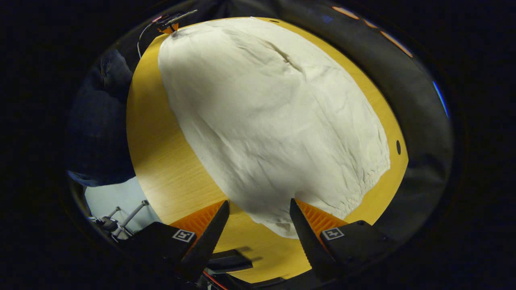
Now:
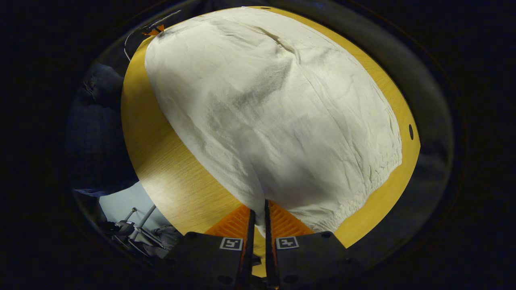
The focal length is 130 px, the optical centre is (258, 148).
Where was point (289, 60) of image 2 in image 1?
[296, 77]
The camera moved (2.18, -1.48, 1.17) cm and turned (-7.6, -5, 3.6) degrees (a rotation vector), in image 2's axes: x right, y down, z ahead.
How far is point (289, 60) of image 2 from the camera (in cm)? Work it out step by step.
In image 1: (296, 77)
Lens distortion: too large to triangulate
Depth ≈ 12.9 cm
